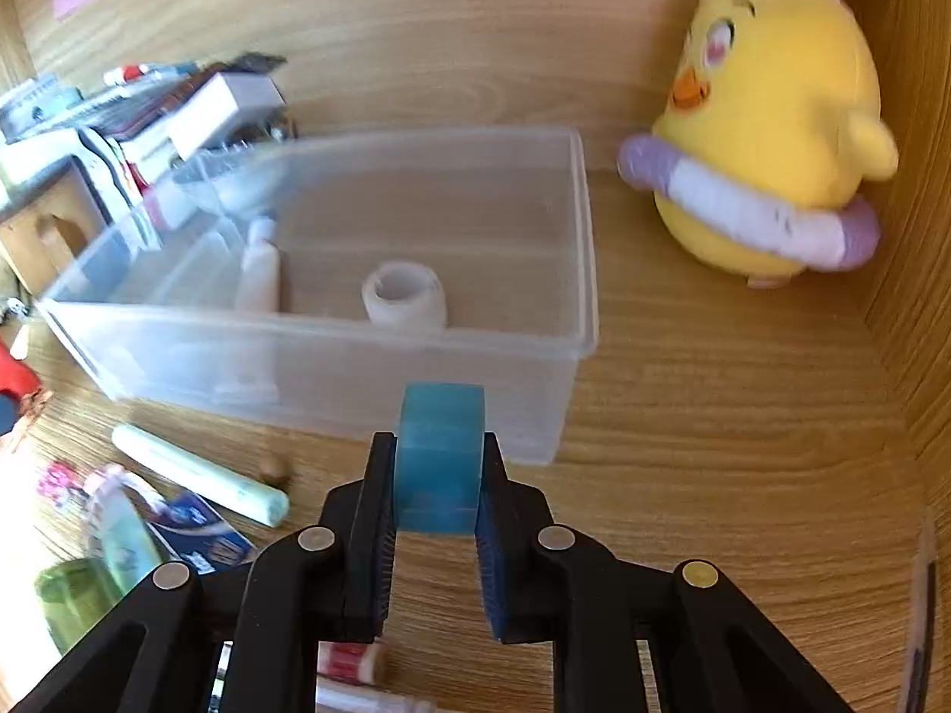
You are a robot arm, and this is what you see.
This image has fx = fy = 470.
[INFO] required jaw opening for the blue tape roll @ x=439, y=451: 1.8 cm.
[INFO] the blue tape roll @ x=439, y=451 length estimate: 3.5 cm.
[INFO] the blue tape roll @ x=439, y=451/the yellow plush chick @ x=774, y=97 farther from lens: The yellow plush chick.
